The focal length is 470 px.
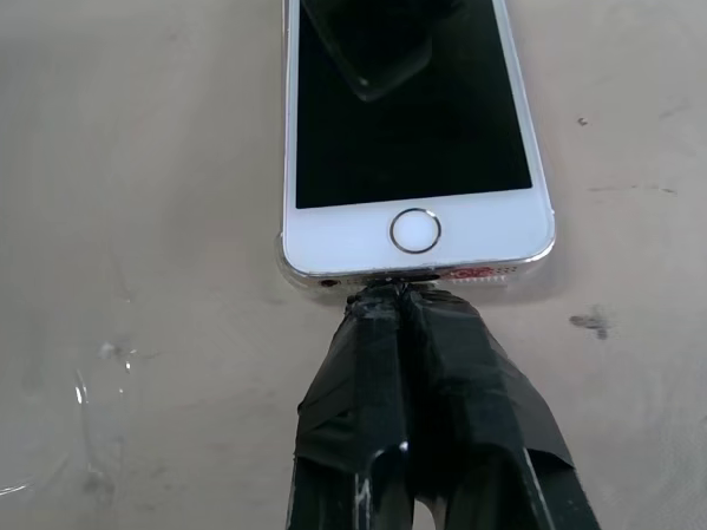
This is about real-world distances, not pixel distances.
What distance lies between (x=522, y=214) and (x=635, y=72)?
58 mm

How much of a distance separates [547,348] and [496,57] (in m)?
0.073

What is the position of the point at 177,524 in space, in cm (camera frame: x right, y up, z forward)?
(-3.6, -5.4, 9.5)

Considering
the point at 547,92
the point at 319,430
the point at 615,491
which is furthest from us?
the point at 547,92

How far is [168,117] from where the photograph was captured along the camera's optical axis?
0.420 feet

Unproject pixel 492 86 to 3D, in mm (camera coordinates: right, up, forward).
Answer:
(34, 44, 113)

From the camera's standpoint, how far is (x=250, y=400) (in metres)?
0.102

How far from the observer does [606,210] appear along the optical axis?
0.109 meters

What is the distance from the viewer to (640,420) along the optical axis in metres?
0.094

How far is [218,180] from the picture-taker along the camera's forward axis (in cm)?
12.0

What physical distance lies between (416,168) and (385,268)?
2.5 cm

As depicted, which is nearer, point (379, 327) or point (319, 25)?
point (379, 327)

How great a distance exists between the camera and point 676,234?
0.106 meters

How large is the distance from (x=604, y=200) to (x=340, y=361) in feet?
0.261

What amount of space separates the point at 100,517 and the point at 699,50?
0.185 m

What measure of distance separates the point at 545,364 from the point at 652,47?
92 millimetres

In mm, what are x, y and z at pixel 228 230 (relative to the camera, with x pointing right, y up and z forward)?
(-31, 9, 115)

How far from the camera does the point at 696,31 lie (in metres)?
0.125

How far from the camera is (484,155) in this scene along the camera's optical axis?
0.106 m

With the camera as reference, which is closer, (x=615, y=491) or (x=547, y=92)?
(x=615, y=491)

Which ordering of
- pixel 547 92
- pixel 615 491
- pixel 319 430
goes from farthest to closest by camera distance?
pixel 547 92 → pixel 615 491 → pixel 319 430

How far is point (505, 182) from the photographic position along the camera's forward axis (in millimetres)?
104

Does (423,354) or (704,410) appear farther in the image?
(704,410)
